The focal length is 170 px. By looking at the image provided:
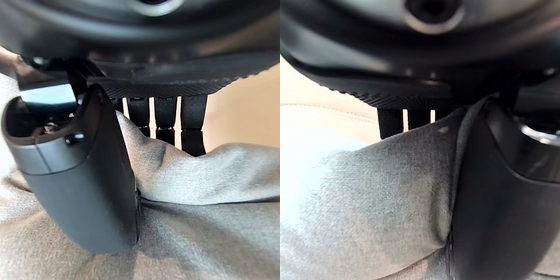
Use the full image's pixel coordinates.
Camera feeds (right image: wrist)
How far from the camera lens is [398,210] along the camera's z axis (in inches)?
2.53

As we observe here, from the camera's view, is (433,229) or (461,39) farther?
(433,229)

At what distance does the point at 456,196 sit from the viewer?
63 millimetres

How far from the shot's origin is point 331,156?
0.252ft

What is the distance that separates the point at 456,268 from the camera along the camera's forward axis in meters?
0.07

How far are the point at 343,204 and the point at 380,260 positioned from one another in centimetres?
2.7

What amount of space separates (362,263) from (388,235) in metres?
0.02

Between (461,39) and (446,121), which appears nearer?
(461,39)

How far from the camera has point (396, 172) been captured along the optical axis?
65mm

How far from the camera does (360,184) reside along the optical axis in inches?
2.66

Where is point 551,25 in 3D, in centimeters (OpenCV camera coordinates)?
(3.0, -2.6, 3.8)

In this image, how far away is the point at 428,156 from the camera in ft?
0.21

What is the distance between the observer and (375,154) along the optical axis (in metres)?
0.07

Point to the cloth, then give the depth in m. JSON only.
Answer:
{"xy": [358, 198], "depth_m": 0.067}

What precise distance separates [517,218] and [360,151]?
6.0cm

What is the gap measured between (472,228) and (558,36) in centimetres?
6.1

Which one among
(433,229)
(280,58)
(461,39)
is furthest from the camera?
(280,58)

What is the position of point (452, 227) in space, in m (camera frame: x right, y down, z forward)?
(0.013, 0.035, 0.066)
